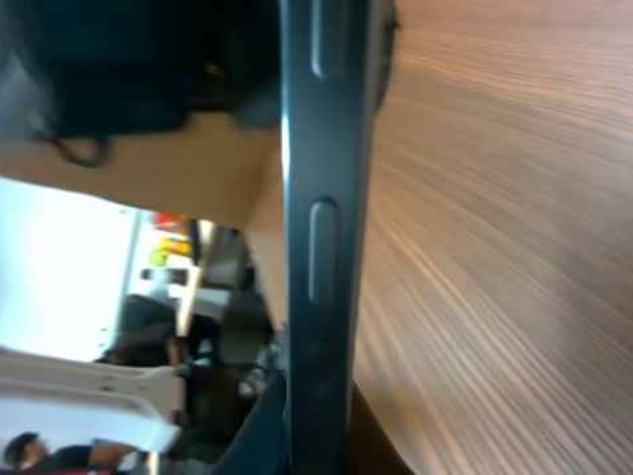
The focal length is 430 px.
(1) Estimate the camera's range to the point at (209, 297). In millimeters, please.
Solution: ~2745 millimeters
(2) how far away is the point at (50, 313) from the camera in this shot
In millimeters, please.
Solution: ~2621 millimeters
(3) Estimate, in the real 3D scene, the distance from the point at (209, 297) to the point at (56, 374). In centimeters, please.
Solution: ~244.2 centimeters
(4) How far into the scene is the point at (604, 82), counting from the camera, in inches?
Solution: ~9.4 inches
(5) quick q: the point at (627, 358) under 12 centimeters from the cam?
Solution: no
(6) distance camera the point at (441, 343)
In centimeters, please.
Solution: ~32.6 centimeters
